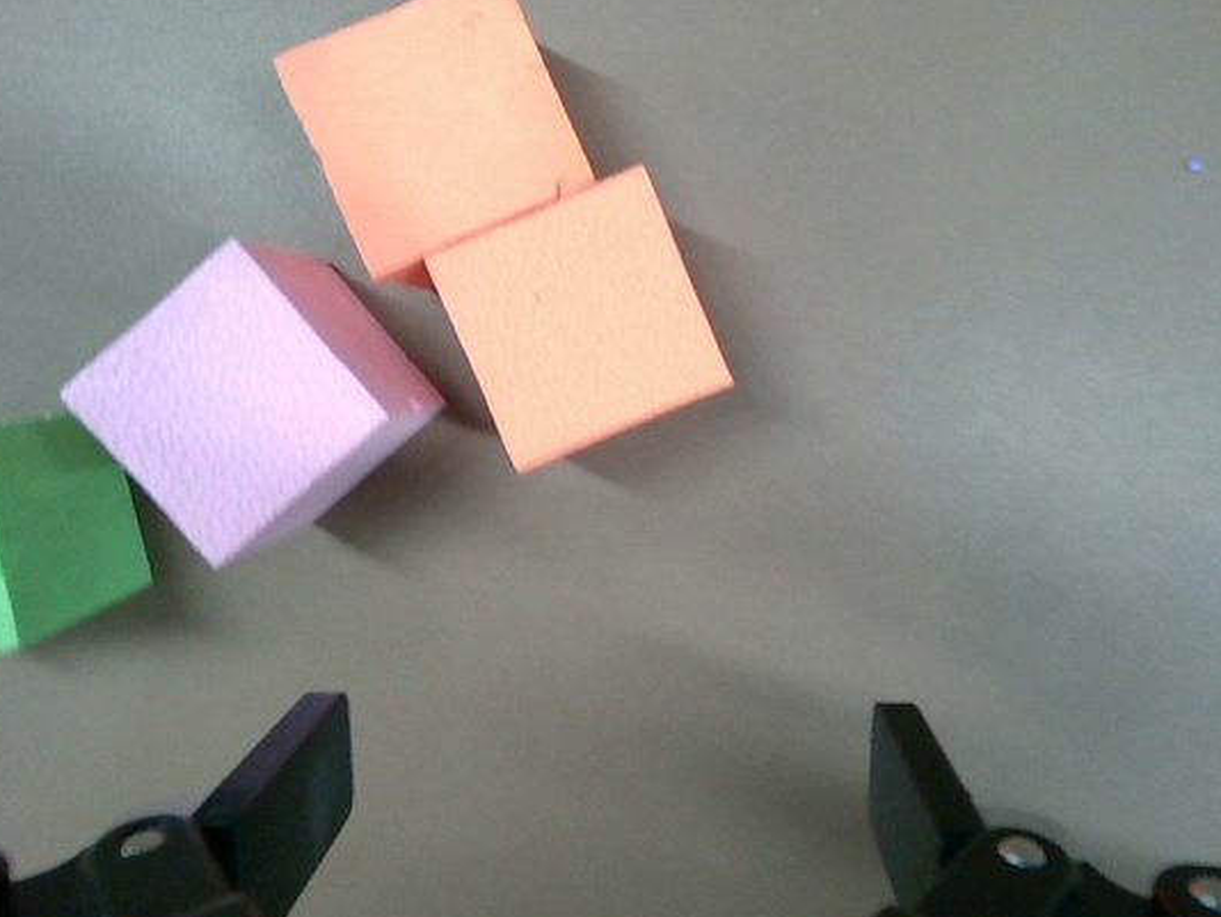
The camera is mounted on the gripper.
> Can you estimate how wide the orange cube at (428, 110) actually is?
0.060 metres wide.
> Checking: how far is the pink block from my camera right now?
0.220 metres or so.
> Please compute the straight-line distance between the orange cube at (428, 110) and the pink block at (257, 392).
Approximately 0.082 metres.
